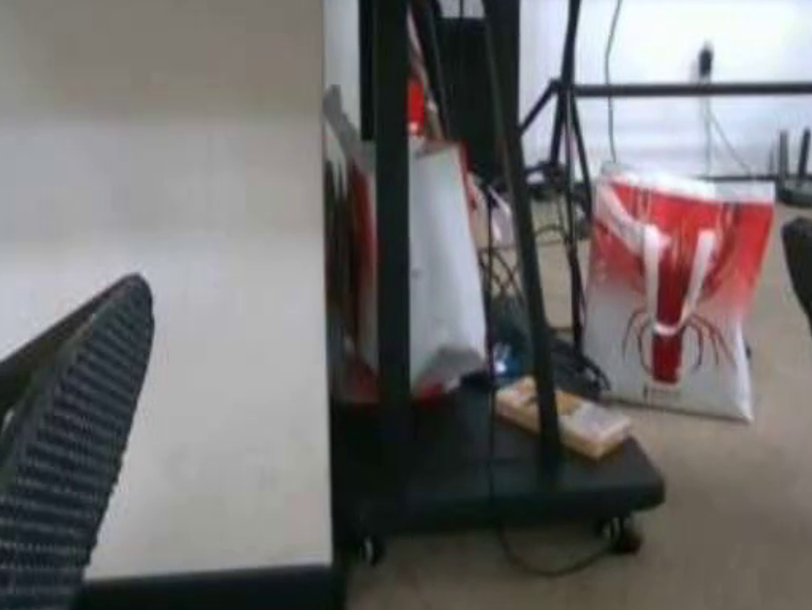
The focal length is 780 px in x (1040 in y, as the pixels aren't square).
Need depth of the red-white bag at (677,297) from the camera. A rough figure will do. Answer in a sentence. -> Its depth is about 1.3 metres.
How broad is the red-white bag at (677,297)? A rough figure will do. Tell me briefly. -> Close to 0.3 metres.
